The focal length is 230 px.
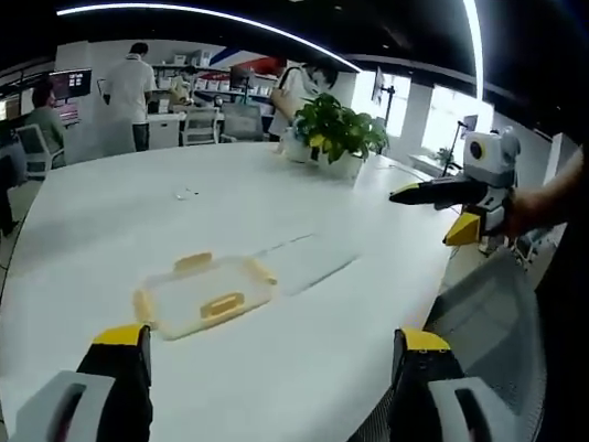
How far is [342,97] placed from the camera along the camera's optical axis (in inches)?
240.89

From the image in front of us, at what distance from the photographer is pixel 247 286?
0.333 meters

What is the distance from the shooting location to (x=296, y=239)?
478 millimetres

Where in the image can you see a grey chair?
(488,313)

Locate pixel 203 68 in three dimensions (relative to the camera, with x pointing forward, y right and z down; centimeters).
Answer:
(487.3, -230.5, -404.2)

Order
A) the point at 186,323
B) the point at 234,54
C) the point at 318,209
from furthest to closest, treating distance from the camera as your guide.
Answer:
the point at 234,54, the point at 318,209, the point at 186,323

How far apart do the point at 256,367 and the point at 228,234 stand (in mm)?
278

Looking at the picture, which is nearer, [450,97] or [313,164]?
[313,164]

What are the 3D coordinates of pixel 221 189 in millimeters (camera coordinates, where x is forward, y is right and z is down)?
(637, -207, -91)

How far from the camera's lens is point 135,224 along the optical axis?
1.333ft

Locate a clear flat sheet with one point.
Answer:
[306, 263]

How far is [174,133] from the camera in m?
2.704

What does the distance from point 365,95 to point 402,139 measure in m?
1.596

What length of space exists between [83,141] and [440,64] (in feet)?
20.405

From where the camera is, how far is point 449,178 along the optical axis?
0.940 feet

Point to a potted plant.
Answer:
(339, 137)

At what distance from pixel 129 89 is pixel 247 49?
4.713 metres

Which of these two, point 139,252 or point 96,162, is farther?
point 96,162

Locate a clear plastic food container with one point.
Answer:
[204,295]

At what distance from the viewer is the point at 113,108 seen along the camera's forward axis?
1.655m

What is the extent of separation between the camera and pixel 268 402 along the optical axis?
7.36 inches

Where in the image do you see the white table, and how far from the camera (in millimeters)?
[146, 225], 413 millimeters
